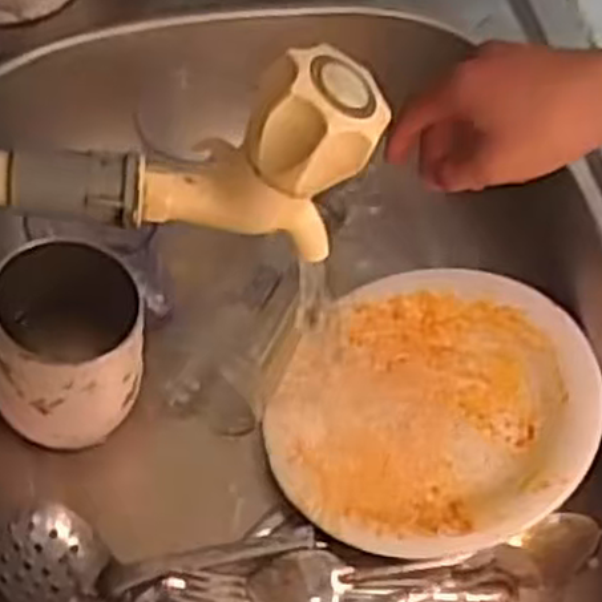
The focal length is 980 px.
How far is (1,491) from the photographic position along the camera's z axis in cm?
53.0

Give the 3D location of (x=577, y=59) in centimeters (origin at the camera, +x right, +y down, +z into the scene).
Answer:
(13.6, -11.8, 50.5)

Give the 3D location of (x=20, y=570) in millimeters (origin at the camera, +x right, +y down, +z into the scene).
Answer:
(-154, 148, 521)

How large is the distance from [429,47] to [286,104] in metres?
0.32

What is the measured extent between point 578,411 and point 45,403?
29.7 centimetres

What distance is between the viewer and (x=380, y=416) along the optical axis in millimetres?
598

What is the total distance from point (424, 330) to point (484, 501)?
0.13 meters

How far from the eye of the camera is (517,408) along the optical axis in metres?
0.58

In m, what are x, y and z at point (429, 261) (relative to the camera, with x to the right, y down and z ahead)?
(0.088, -0.026, 0.679)

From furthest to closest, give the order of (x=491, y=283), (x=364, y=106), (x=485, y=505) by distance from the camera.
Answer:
(x=491, y=283) → (x=485, y=505) → (x=364, y=106)

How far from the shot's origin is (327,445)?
1.926 feet

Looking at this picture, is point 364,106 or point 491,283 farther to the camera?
point 491,283

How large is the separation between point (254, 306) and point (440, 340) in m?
0.12

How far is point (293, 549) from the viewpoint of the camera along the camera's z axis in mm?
550

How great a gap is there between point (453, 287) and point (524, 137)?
14.2 centimetres

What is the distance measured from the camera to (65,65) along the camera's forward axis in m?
0.64

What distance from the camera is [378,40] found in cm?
67.5

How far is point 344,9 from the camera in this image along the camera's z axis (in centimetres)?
67.8

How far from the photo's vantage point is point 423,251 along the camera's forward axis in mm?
679

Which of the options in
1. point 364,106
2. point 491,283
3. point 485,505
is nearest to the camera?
point 364,106

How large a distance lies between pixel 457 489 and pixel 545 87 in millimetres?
222

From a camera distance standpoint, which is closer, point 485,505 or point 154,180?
point 154,180
